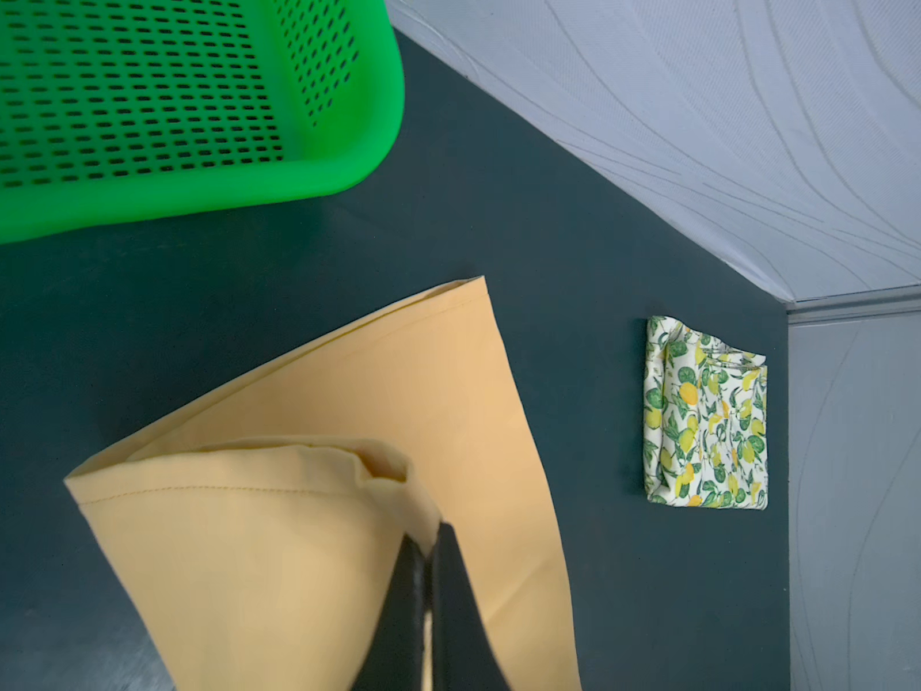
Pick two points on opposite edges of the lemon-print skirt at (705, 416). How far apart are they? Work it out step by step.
Actual size ≈ 18.1 cm
Opposite edges: (704, 506), (707, 334)
Apparent size = √((707 - 704)² + (506 - 334)²) = 172 px
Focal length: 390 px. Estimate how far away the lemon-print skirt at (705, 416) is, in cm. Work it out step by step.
Depth = focal length · actual size / apparent size = 390 · 18.1 / 172 = 41.0 cm
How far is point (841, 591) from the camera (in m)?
0.499
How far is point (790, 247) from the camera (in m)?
0.483
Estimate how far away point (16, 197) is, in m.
0.143
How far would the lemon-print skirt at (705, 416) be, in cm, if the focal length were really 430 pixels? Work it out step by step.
Depth = focal length · actual size / apparent size = 430 · 18.1 / 172 = 45.3 cm
